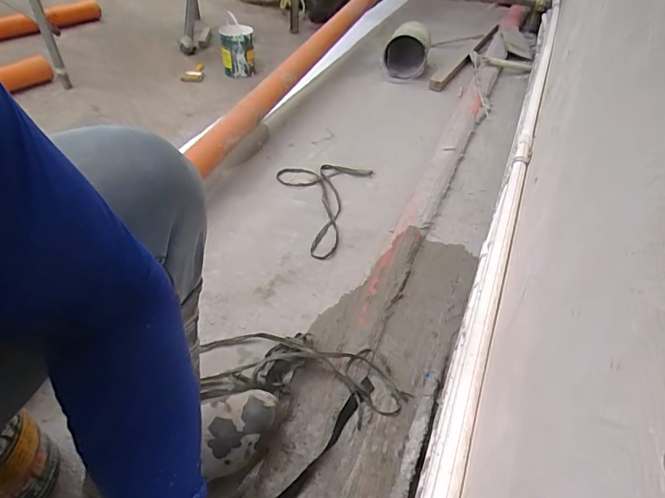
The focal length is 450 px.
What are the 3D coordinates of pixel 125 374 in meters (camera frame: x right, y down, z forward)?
(-0.163, 0.099, 0.358)

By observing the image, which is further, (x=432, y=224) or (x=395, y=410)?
(x=432, y=224)

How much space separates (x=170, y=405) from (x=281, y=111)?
1.401 meters

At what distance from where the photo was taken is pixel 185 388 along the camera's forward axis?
14.96 inches

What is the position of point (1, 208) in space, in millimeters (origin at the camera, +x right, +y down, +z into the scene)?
(-223, -27, 307)

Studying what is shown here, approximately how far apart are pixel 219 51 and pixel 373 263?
5.391 feet

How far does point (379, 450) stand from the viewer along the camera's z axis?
0.741m

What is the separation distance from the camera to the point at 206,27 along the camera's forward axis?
8.325 feet

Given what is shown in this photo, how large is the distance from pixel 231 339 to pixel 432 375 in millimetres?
392

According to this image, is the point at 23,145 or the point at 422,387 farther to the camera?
the point at 422,387

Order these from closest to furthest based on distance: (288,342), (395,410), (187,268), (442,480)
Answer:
(442,480) < (187,268) < (395,410) < (288,342)

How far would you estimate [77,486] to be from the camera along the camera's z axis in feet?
2.300

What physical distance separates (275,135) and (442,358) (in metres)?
0.930

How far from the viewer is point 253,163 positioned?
4.536 ft

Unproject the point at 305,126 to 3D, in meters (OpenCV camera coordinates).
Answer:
(-0.092, -0.417, 1.544)

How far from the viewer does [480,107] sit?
5.278 ft

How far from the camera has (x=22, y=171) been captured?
0.297m

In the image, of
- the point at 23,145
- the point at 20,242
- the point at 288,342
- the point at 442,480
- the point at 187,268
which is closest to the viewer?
the point at 23,145

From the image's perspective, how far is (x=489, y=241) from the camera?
79.1cm

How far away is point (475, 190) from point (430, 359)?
2.031 feet

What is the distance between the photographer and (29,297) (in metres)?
0.333

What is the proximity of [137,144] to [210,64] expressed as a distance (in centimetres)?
193.9
